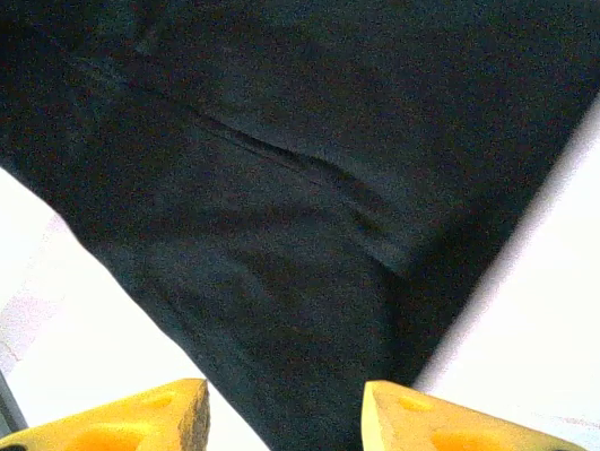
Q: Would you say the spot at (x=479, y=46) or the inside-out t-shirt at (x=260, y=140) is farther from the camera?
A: The inside-out t-shirt at (x=260, y=140) is further.
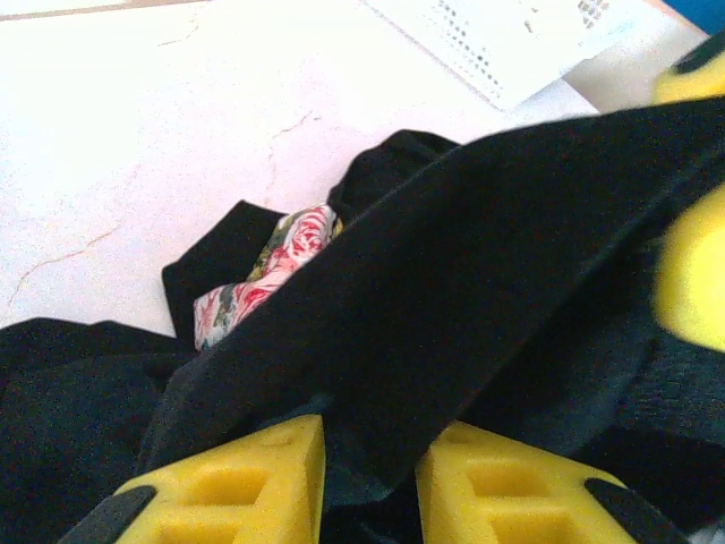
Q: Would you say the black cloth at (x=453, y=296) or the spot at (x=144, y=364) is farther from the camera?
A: The spot at (x=144, y=364) is further.
